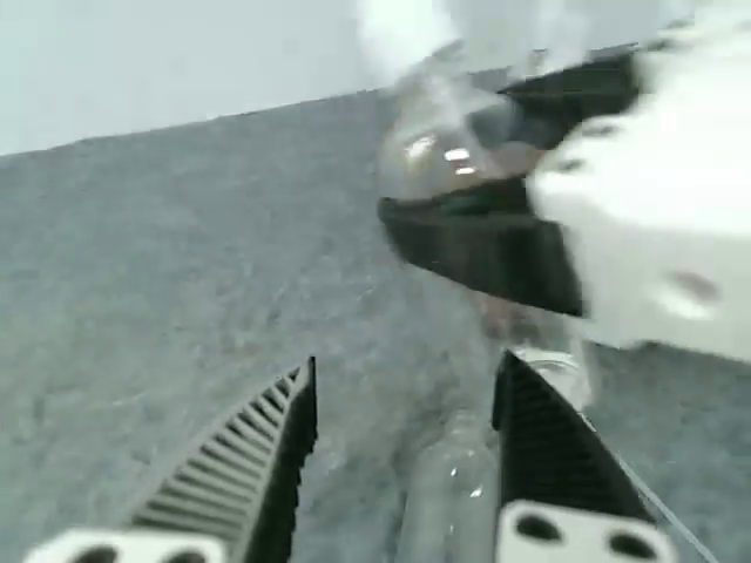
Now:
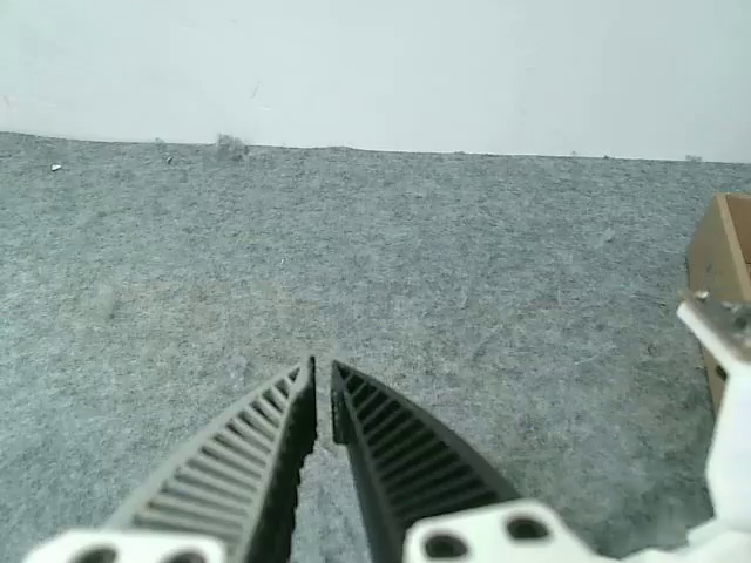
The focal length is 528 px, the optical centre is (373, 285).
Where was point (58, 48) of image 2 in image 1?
out of view
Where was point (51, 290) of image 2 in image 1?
out of view
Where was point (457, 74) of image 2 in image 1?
[196, 34]
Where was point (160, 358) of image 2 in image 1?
out of view
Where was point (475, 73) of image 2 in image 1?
[216, 29]
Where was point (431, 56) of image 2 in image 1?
[161, 21]
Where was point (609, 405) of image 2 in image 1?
[392, 326]
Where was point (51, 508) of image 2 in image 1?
out of view
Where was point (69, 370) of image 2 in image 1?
out of view
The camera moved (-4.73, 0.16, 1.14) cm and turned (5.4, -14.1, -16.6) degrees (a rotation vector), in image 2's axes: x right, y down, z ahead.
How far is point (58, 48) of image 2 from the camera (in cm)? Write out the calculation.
Same point in image 1: out of view, so can't triangulate
Estimated depth: about 44.4 cm
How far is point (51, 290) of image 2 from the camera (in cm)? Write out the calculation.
Same point in image 1: out of view, so can't triangulate
Estimated depth: about 31.8 cm
